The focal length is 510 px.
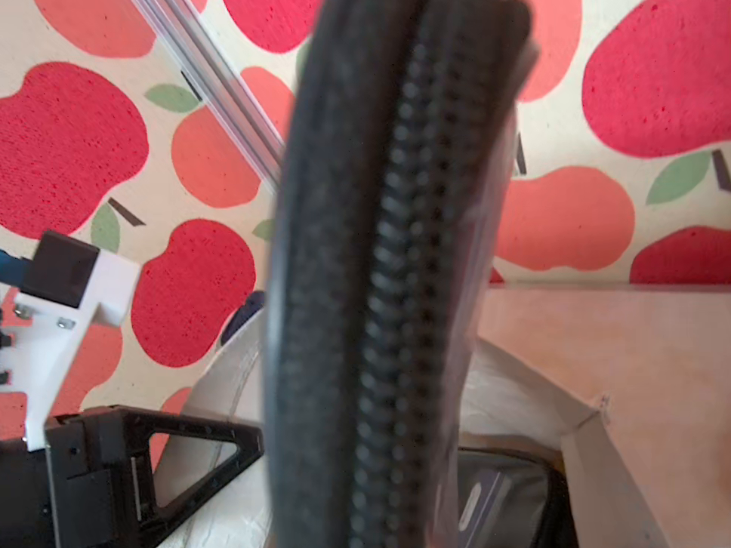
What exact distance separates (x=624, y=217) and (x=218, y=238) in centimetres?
47.8

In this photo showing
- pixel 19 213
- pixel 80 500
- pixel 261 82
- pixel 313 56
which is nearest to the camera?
pixel 313 56

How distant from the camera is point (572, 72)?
0.451 metres

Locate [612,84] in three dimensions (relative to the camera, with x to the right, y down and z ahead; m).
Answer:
(0.210, -0.149, 0.444)

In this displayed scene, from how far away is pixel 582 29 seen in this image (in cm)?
42.6

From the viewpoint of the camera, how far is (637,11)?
0.399 m

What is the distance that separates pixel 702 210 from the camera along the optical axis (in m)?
0.478

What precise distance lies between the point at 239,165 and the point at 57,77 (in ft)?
0.736

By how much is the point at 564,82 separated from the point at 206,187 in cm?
43.1

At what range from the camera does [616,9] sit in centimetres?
40.5

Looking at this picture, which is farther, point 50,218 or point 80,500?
point 50,218

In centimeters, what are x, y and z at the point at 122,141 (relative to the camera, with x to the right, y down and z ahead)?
(-27.7, -13.9, 58.6)

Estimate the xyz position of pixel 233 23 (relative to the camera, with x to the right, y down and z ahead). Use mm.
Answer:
(-152, -266, 599)

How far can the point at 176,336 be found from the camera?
61.9 cm

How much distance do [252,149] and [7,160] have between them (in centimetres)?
27.7

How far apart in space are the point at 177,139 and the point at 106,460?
1.656 feet

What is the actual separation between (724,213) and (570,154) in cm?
14.5

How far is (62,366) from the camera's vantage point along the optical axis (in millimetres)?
212

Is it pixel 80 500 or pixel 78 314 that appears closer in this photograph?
pixel 80 500

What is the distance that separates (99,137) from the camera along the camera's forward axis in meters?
0.568

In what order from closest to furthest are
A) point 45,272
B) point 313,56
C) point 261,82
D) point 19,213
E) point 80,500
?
point 313,56
point 80,500
point 45,272
point 19,213
point 261,82

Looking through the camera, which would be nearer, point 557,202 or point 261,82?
point 557,202

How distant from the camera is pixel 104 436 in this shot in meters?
0.200
